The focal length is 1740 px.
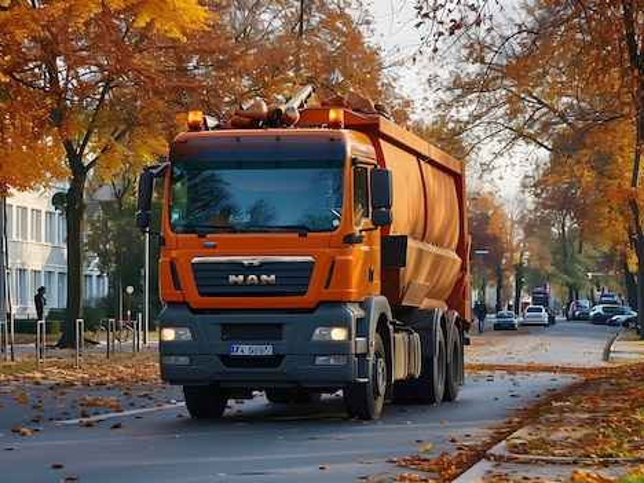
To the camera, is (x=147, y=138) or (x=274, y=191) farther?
(x=147, y=138)

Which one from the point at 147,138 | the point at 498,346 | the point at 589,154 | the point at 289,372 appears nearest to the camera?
the point at 289,372

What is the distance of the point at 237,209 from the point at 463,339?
7882mm

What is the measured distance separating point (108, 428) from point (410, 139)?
5907 mm

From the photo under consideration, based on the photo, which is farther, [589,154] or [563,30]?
[589,154]

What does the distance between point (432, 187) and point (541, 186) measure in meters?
33.6

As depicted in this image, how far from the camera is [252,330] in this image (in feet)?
58.8

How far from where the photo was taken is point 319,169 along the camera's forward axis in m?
18.1

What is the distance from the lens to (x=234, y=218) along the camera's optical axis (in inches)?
708

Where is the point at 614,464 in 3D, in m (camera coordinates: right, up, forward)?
(2.12, -1.62, 12.68)

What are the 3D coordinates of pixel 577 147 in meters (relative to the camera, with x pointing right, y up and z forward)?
(7.08, 2.60, 48.47)

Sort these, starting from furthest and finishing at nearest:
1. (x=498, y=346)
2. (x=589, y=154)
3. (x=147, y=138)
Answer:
1. (x=498, y=346)
2. (x=589, y=154)
3. (x=147, y=138)

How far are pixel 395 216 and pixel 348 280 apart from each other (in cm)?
202

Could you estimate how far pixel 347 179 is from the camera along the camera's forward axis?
711 inches

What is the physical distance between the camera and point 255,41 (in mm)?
44981

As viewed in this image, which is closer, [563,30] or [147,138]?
[563,30]

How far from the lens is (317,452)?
14.9m

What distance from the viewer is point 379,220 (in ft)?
59.3

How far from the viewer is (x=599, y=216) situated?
61355 mm

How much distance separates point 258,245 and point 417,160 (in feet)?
15.5

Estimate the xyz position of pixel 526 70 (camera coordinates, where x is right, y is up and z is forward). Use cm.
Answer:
(365, 305, 3121)

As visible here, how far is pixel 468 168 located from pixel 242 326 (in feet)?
98.4

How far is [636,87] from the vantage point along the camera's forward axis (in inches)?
973
